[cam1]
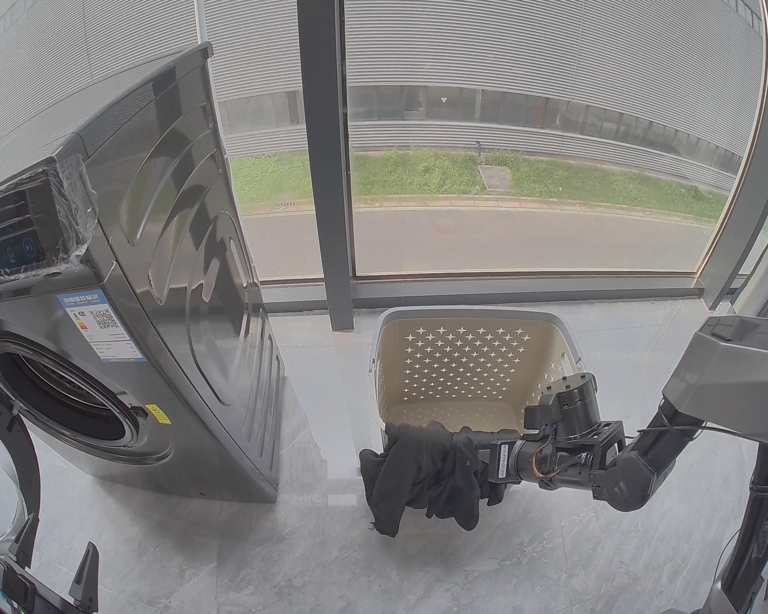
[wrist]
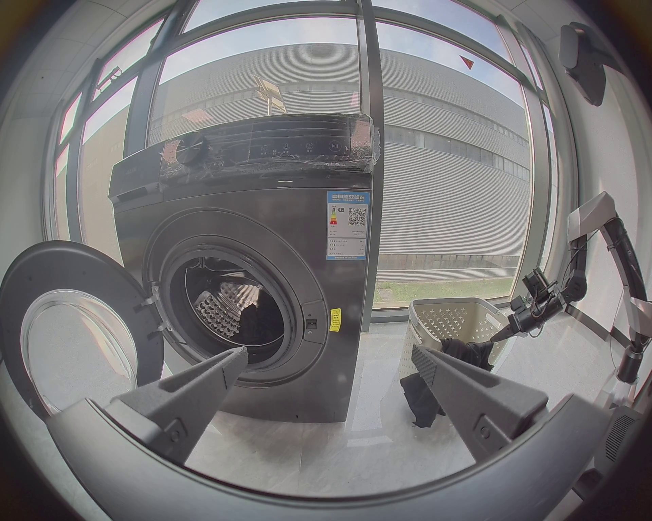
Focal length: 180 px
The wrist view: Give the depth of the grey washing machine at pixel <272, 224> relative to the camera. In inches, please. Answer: 10.6
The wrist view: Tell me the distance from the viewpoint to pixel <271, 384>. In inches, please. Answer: 15.4
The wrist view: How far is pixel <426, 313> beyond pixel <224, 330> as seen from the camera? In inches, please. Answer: 6.8
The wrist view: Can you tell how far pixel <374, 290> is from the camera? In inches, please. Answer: 35.1
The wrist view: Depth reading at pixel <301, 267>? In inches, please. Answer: 11.6
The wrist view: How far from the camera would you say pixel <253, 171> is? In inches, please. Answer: 9.3
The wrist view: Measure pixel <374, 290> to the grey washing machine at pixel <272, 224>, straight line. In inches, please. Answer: 29.1
